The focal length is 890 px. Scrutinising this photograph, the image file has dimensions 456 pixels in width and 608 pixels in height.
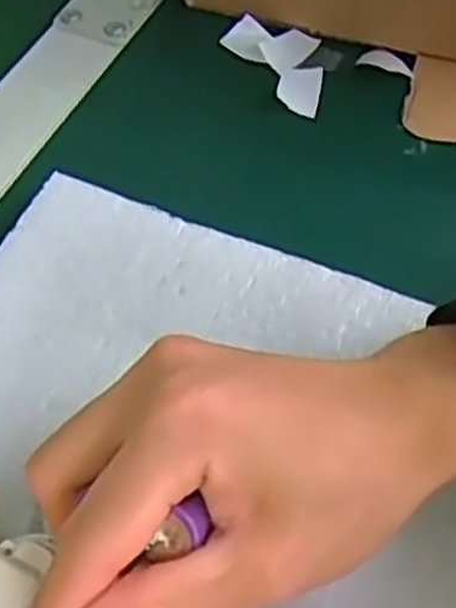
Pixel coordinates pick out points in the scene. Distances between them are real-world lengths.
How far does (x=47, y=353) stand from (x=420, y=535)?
0.476 ft

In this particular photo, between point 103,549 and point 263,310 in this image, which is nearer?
point 103,549

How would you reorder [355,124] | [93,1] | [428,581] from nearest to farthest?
[428,581]
[355,124]
[93,1]

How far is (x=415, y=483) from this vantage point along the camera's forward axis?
248 millimetres

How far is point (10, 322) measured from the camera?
33.6 centimetres

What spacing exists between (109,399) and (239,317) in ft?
0.32

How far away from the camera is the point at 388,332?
32.9cm

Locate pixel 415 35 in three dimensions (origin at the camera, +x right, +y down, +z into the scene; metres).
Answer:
(0.089, -0.128, 0.410)

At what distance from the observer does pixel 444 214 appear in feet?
1.24

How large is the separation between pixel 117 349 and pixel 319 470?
0.12 meters

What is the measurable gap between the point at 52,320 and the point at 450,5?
223mm

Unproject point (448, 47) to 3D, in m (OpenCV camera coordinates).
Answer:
(0.105, -0.122, 0.408)

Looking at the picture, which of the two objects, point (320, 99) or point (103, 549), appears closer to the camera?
point (103, 549)

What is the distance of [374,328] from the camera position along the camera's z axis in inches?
12.87

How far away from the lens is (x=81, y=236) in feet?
1.16

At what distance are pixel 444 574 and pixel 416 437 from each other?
6.1 cm

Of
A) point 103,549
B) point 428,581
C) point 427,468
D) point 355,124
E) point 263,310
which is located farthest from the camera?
point 355,124

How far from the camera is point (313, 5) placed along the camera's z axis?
0.42m

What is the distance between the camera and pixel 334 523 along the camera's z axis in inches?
9.26

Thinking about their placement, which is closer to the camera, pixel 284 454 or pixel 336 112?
pixel 284 454

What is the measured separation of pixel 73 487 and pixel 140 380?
1.30 inches

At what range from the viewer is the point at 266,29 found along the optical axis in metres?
0.43

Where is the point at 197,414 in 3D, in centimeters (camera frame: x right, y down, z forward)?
(-0.7, 2.7, 22.4)
